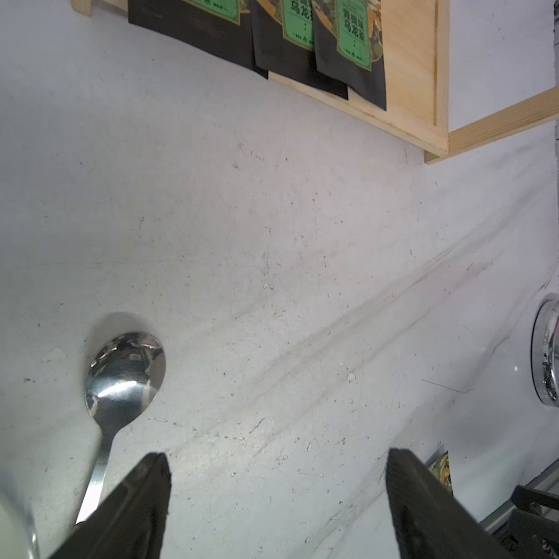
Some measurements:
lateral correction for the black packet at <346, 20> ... Right 2.2 inches
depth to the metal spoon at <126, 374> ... 6.0 inches
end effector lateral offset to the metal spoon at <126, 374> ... Left 2.7 inches
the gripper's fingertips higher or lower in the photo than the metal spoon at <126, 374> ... Lower
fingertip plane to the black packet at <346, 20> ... 8.7 inches
